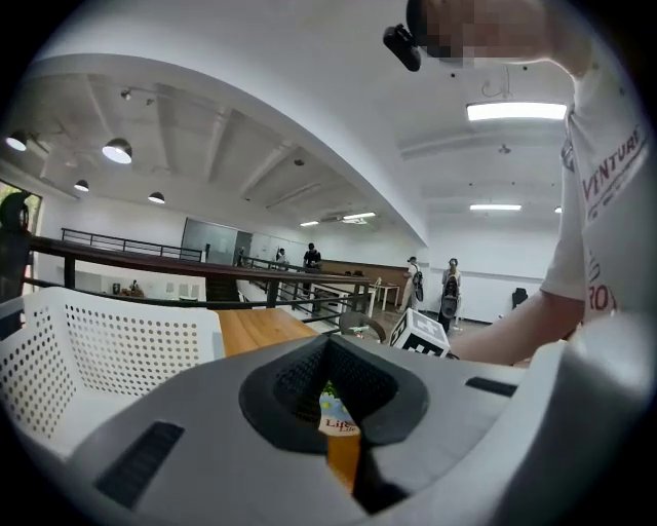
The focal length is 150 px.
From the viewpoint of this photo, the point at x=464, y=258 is 12.6ft away.
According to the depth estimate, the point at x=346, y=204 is 18.1ft from the camera.
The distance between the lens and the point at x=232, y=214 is 18.8ft.
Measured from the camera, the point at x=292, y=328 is 2.3ft away.
